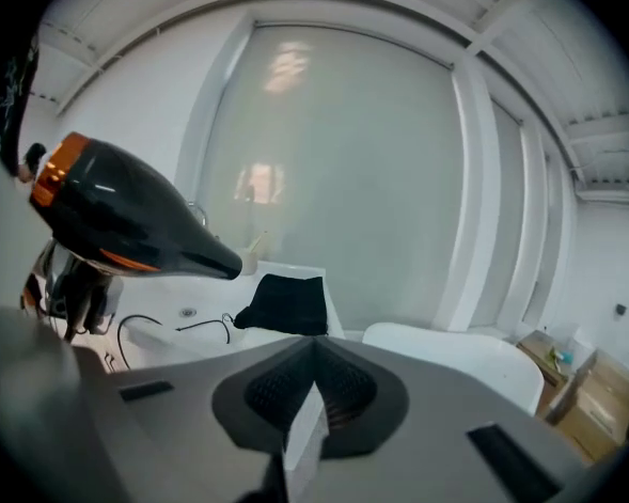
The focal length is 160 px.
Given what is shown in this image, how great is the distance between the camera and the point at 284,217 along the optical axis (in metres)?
0.79

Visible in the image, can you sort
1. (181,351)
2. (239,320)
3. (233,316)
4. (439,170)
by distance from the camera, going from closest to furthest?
1. (181,351)
2. (239,320)
3. (233,316)
4. (439,170)

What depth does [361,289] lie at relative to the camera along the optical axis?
0.87 meters

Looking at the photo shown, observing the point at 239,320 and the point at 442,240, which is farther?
the point at 442,240

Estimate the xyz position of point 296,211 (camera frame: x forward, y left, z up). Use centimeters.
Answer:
(79.3, 9.1, 19.9)

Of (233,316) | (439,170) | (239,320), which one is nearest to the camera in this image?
(239,320)

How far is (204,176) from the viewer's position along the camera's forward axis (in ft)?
2.42

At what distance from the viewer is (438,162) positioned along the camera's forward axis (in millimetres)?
774

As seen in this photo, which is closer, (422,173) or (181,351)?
(181,351)

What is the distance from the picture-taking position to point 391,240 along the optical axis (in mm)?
833

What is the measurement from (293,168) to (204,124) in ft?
1.93

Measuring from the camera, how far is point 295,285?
57.1 cm

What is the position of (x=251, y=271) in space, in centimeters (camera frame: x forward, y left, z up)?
(60.7, 24.9, -8.0)

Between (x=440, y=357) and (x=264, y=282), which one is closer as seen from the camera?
(x=264, y=282)

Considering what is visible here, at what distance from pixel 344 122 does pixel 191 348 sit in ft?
3.51

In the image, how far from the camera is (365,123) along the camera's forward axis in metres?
0.73

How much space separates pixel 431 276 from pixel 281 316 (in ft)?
3.16

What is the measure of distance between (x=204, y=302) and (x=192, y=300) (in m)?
0.06

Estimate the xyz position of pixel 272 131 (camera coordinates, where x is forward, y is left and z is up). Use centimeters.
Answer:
(72.1, 21.5, 62.9)

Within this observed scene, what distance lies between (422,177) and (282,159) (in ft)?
2.57

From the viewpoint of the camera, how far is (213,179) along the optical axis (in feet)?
2.44

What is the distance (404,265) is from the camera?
0.86m

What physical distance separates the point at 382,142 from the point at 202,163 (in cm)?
99.8
